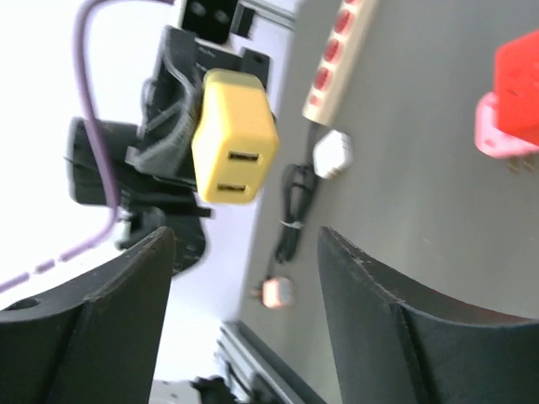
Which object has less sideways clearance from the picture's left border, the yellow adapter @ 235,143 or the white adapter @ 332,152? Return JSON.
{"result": "the yellow adapter"}
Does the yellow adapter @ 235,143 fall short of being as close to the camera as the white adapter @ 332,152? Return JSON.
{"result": "no"}
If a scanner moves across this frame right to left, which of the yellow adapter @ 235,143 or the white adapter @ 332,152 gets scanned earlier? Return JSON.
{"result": "the white adapter"}
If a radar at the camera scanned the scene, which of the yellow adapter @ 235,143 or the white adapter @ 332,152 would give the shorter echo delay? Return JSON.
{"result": "the yellow adapter"}
